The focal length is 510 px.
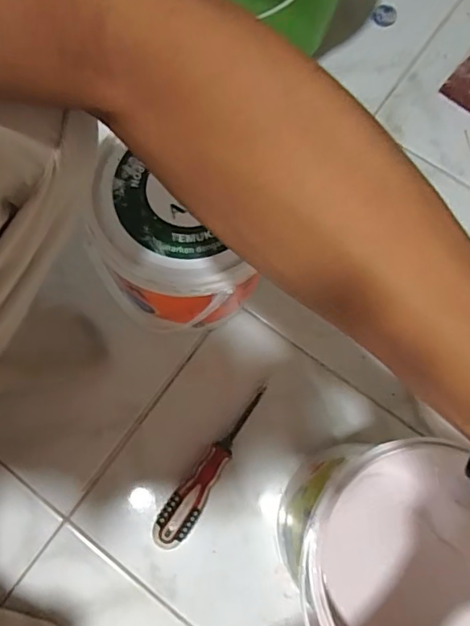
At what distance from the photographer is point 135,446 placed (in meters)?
0.566

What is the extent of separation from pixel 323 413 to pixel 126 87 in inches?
18.49

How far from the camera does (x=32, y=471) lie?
55.3 cm

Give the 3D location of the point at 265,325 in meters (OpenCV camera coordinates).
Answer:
(0.034, 0.014, 0.615)

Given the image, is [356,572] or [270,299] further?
[270,299]

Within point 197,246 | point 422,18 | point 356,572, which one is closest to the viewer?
point 197,246

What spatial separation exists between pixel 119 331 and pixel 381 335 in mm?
443

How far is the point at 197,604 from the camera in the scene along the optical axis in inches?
21.16

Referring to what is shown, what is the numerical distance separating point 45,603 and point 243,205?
0.512m

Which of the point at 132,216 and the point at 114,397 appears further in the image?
the point at 114,397

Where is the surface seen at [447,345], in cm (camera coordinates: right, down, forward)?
(6.8, 1.0, 17.3)

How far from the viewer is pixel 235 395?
582 millimetres

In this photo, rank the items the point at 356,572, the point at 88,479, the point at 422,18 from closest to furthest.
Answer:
1. the point at 356,572
2. the point at 88,479
3. the point at 422,18

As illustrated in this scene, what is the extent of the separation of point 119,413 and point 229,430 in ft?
0.407

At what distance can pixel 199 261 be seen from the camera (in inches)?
16.51

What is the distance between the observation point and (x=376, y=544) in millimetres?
486

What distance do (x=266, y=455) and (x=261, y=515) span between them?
6.0 cm

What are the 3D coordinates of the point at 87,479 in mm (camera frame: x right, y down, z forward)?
(-162, 179, 555)

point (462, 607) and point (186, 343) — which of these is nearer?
point (462, 607)

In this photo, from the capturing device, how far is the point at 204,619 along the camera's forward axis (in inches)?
21.05

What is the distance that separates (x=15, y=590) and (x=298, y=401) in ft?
1.153

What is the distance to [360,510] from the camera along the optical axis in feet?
1.617

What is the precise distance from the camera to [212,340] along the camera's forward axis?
598 mm
